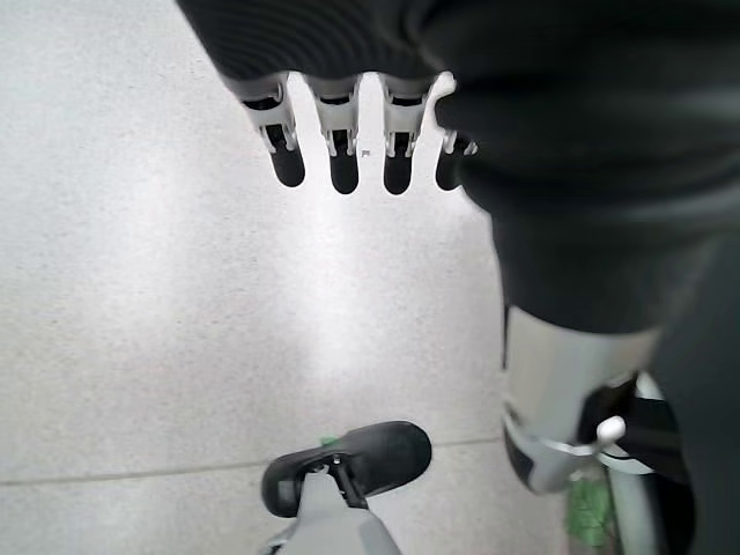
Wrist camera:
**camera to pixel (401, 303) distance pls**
about 53.1 centimeters

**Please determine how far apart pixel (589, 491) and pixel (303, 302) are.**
about 46.6 centimeters

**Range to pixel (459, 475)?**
about 46.8 centimeters

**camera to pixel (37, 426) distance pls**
about 42.2 centimeters

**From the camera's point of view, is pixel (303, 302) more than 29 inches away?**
no

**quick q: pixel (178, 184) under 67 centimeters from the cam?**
yes

